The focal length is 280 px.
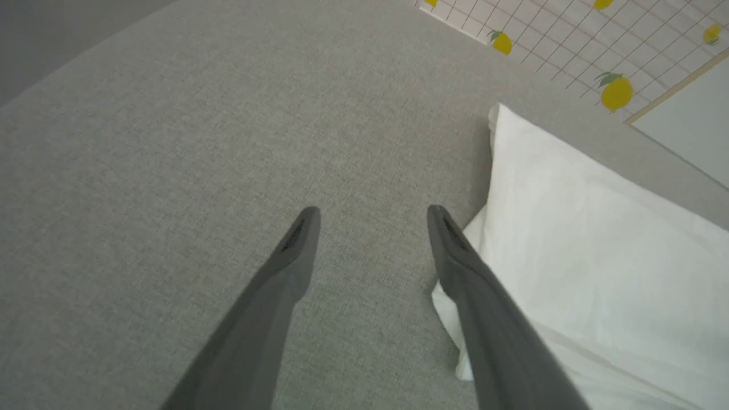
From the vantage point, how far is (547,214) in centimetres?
21.1

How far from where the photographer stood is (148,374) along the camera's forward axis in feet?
0.388

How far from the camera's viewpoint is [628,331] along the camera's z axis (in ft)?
0.591

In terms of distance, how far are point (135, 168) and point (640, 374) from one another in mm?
337

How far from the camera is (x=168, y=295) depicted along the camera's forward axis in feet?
0.449

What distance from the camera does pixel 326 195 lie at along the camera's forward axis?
0.593ft

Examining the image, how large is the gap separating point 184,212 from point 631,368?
29.1 cm

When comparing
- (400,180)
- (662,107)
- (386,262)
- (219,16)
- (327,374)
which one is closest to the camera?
(327,374)

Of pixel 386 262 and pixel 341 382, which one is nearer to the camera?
pixel 341 382

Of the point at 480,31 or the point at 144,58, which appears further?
the point at 480,31

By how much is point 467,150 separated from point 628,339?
0.171m

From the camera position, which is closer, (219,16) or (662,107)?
(219,16)

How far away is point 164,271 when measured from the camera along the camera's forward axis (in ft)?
0.464

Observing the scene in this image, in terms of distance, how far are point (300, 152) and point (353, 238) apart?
2.82 inches

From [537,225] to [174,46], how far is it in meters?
0.307

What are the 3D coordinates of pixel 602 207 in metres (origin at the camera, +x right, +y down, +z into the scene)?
(0.198, 0.010, 0.226)

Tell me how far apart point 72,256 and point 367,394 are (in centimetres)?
15.9

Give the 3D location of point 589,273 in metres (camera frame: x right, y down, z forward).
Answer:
(0.163, 0.056, 0.195)

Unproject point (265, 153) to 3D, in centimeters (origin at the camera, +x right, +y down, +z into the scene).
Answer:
(-6.5, -2.8, 18.8)

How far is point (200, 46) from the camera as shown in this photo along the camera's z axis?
0.718ft

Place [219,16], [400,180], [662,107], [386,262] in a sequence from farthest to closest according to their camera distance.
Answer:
[662,107], [219,16], [400,180], [386,262]

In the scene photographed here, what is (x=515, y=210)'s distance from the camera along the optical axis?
0.207 meters

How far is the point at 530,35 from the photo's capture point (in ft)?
2.436
